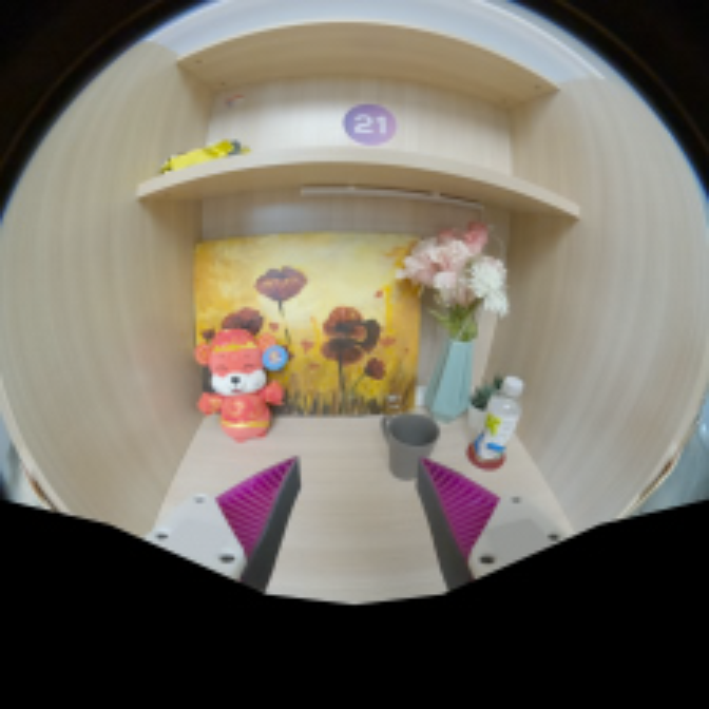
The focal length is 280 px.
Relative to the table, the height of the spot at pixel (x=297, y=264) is 0.33m.
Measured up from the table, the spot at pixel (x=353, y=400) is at 0.05m.
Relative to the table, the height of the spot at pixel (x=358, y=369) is 0.12m.
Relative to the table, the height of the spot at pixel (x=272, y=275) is 0.31m.
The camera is 0.41m above the table.
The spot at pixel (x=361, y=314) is 0.23m above the table.
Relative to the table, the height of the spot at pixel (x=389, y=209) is 0.46m.
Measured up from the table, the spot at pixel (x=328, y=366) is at 0.12m.
